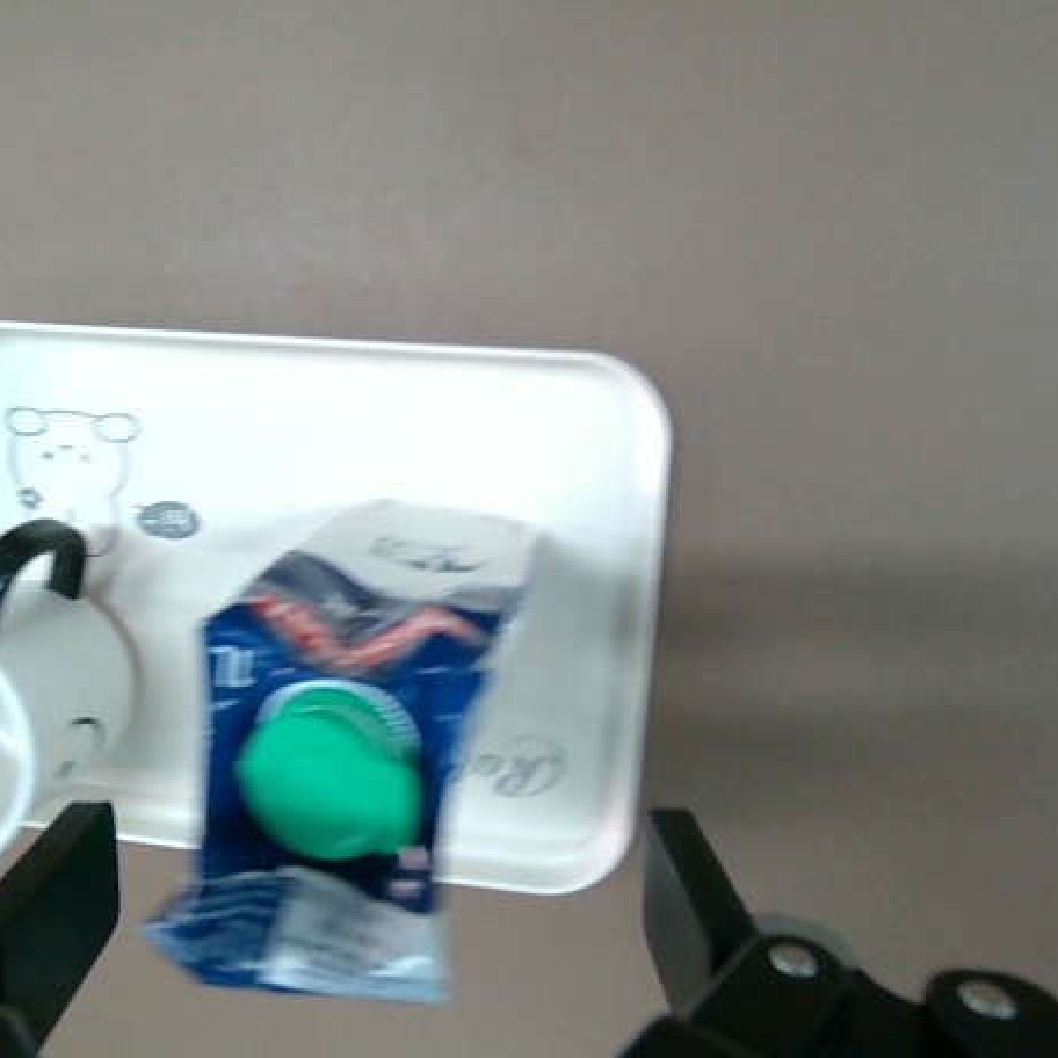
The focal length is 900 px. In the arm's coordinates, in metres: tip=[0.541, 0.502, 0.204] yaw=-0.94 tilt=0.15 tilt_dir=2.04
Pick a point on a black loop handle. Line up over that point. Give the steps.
Black loop handle: at (38, 537)
Spot straight below the gripper: (399, 811)
Error right in the image ≈ -0.166 m
Error up in the image ≈ 0.033 m
Image right, in the arm's axes = (cos(yaw), sin(yaw)) = (cos(-0.94), sin(-0.94)) = (0.590, -0.808)
Image up, in the arm's axes = (-sin(yaw), cos(yaw)) = (0.808, 0.590)
Move = error right × image right + error up × image up = -0.166 × (0.590, -0.808) + 0.033 × (0.808, 0.590) = (-0.071, 0.154) m
New position = tip + move = (0.541, 0.502) + (-0.071, 0.154) = (0.470, 0.656) m
Length of the move = √((-0.071)² + 0.154²) = 0.170 m
Lined up to begin with (within 0.02 m)? 0.170 ≥ 0.02, so no
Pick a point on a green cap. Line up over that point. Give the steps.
Green cap: at (328, 773)
Spot straight below the gripper: (399, 811)
Error right in the image ≈ -0.014 m
Error up in the image ≈ 0.006 m
Image right, in the arm's axes = (cos(yaw), sin(yaw)) = (cos(-0.94), sin(-0.94)) = (0.590, -0.808)
Image up, in the arm's axes = (-sin(yaw), cos(yaw)) = (0.808, 0.590)
Move = error right × image right + error up × image up = -0.014 × (0.590, -0.808) + 0.006 × (0.808, 0.590) = (-0.003, 0.015) m
New position = tip + move = (0.541, 0.502) + (-0.003, 0.015) = (0.538, 0.517) m
Length of the move = √((-0.003)² + 0.015²) = 0.015 m
Lined up to begin with (within 0.02 m)? 0.015 < 0.02, so yes
